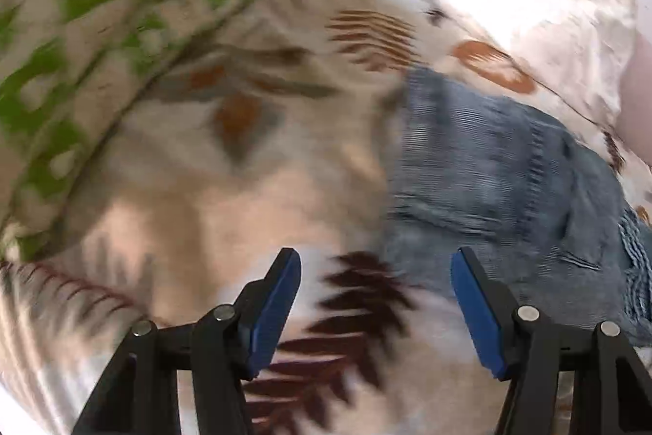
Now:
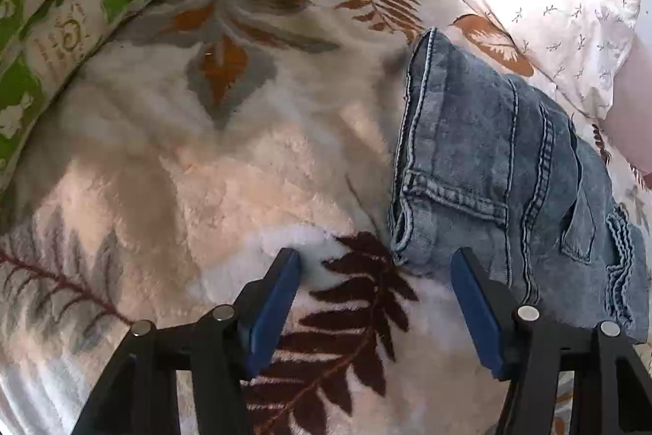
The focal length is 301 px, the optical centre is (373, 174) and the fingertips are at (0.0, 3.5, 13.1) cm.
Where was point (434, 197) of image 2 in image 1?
[423, 217]
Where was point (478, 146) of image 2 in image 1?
[465, 168]
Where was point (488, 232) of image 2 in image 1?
[478, 244]
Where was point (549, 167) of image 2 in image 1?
[539, 180]
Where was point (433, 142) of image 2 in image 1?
[421, 169]
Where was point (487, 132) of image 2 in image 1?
[473, 155]
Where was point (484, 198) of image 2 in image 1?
[471, 215]
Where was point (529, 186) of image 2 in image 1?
[518, 200]
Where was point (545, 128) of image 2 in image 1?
[534, 144]
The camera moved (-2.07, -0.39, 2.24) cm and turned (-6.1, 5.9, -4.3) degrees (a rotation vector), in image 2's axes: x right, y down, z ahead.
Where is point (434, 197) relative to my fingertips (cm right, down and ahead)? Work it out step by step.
In image 1: (423, 217)
Lens distortion: small
With the camera's turn undone = (423, 217) rotated by (6.1, -5.9, 4.3) degrees = (389, 187)
Disparity in x = 389 − 434 = -45 px
Pixels from centre = 389 − 373 = 16 px
Depth = (focal length × move right − pixels from centre × move ahead) ÷ disparity = (301 × (-2.07) − 16 × 2.24) ÷ (-45) = (-623.07 − 35.84) ÷ (-45) = -658.91 ÷ (-45) = 14.6 cm
Right of the camera = (x − centre x) × depth ÷ focal length = (434 − 373) × 14.6 ÷ 301 = 3.0 cm
Down from the camera = (y − centre y) × depth ÷ focal length = (197 − 174) × 14.6 ÷ 301 = 1.1 cm
Offset = (right, down, depth) − fingertips = (3.0, 1.1, 14.6) − (0.0, 3.5, 13.1) = (3.0, -2.4, 1.5) cm
Between the fingers? no
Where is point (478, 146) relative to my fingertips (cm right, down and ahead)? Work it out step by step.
In image 1: (465, 168)
Lens distortion: small
With the camera's turn undone = (465, 168) rotated by (6.1, -5.9, 4.3) degrees = (434, 142)
Disparity in x = 434 − 478 = -44 px
Pixels from centre = 434 − 373 = 61 px
Depth = (focal length × move right − pixels from centre × move ahead) ÷ disparity = (301 × (-2.07) − 61 × 2.24) ÷ (-44) = (-623.07 − 136.64) ÷ (-44) = -759.71 ÷ (-44) = 17.3 cm
Right of the camera ≈ 6.4 cm
Down from the camera ≈ -1.7 cm
Offset = (right, down, depth) − fingertips = (6.4, -1.7, 17.3) − (0.0, 3.5, 13.1) = (6.4, -5.2, 4.2) cm
Between the fingers? no
